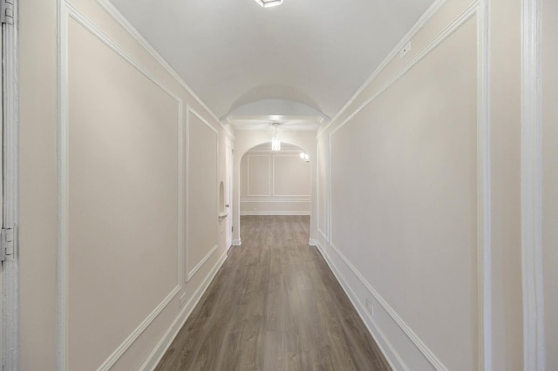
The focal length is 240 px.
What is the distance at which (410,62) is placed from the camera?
1.63 meters

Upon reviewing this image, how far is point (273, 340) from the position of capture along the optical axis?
2.25 metres

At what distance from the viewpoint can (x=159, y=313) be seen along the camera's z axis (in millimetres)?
2020

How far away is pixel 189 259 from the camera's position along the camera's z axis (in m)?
2.68

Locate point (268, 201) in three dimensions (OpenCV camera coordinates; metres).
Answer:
(-0.43, 0.70, 10.45)

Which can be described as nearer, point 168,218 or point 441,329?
point 441,329

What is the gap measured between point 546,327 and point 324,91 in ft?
9.36

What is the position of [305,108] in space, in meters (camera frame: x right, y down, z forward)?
(0.45, -1.31, 4.12)

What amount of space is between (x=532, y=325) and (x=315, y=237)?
496cm

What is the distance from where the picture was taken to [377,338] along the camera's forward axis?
7.14ft

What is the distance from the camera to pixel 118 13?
1.45m

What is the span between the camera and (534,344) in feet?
2.76

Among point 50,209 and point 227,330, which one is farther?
point 227,330

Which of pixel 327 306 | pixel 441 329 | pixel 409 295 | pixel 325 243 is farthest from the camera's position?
pixel 325 243

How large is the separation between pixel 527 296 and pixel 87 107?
2059 millimetres

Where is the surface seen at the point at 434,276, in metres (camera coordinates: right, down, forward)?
(0.89, 0.52, 1.39)

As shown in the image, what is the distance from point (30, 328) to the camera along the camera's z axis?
3.13 ft

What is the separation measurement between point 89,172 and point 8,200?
0.40 meters

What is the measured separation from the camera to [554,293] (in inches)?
31.6

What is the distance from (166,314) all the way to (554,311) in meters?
2.46

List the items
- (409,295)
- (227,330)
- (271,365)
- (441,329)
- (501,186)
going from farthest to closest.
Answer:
1. (227,330)
2. (271,365)
3. (409,295)
4. (441,329)
5. (501,186)

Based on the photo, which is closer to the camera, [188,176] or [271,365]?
[271,365]

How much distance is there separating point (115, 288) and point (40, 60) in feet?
4.01
